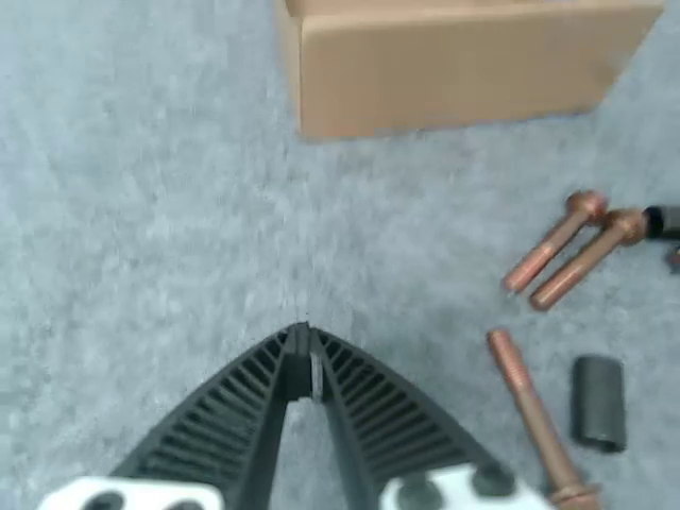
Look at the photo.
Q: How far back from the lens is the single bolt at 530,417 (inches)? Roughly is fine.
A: 7
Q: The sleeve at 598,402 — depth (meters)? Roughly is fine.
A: 0.19
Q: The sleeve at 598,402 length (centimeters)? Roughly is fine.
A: 4
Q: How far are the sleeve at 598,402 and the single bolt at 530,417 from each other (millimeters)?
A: 27
